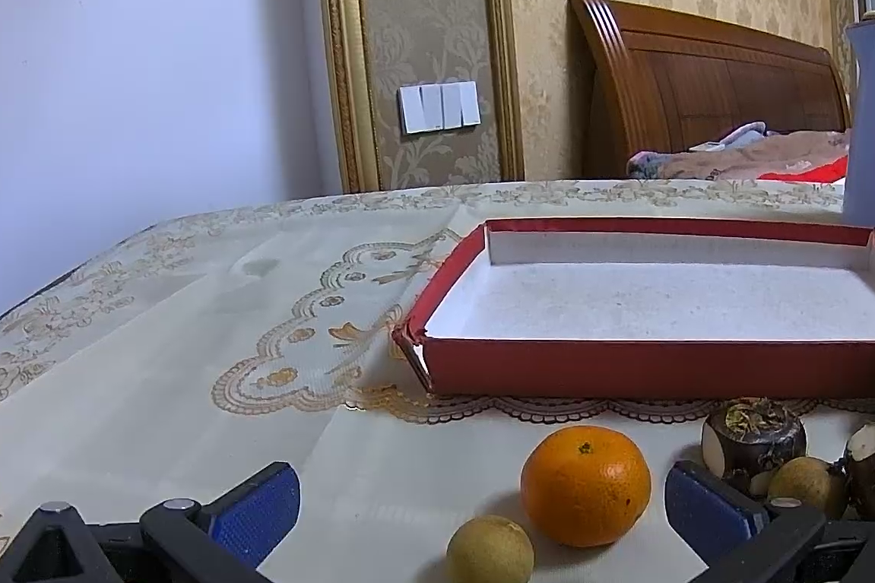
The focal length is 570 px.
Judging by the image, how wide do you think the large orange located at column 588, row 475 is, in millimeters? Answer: Probably around 42mm.
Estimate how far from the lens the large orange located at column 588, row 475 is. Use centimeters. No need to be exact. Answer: It's 17cm away.
